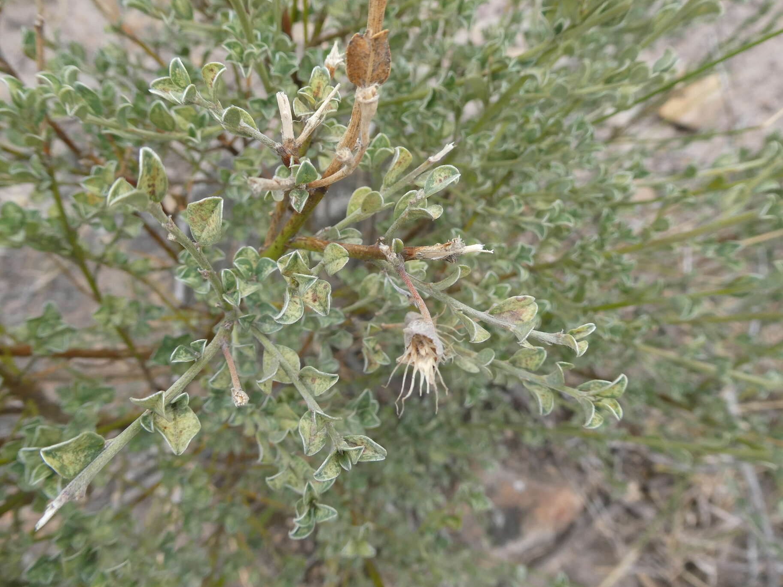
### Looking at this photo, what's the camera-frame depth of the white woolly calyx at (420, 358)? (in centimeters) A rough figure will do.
11cm.

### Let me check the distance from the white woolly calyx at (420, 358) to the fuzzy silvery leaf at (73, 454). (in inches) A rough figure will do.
2in.

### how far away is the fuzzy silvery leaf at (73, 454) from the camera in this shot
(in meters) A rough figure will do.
0.10m.

